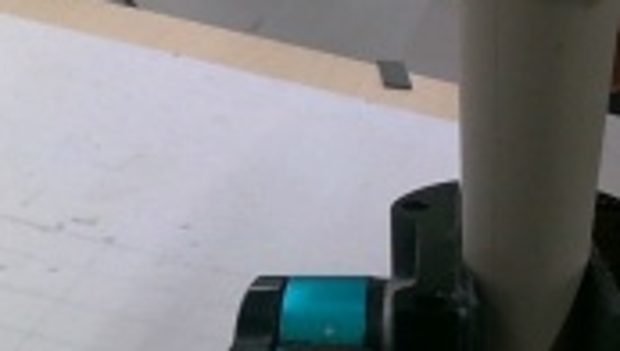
Prompt: Which is closer: point [12, 302], point [439, 12]?
Response: Point [12, 302].

Prompt: What is the distance between the camera and point [431, 152]?
Response: 0.447 meters.

Prompt: depth of point [198, 316]
Response: 0.308 meters.

Prompt: How far does the camera sit from point [231, 8]?
Response: 2.422 meters.

Prompt: Point [546, 55] is how far from the camera?
Response: 0.068 meters.

Prompt: Depth estimate for point [550, 44], please.
Response: 0.068 meters.

Prompt: distance from point [231, 8] to point [546, 55]?
Response: 2.416 meters.

